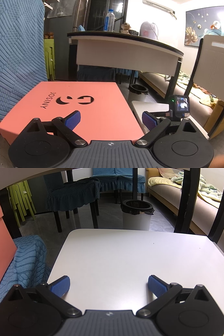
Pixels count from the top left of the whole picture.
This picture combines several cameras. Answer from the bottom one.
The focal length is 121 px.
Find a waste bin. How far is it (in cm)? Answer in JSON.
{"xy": [136, 215], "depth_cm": 72.5}
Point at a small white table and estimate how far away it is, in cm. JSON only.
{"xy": [136, 260], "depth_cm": 18.4}
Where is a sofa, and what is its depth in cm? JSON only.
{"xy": [205, 214], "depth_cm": 59.8}
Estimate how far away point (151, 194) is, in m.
1.69
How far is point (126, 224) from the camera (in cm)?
82.7
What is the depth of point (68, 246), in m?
0.21
